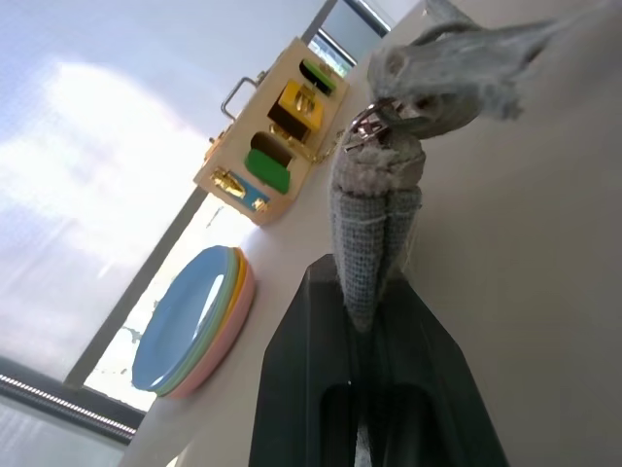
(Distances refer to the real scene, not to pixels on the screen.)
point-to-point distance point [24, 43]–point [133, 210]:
37 centimetres
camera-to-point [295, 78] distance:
58 centimetres
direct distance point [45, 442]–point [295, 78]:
84 centimetres
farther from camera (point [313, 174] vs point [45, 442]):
point [45, 442]
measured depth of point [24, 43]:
73 centimetres
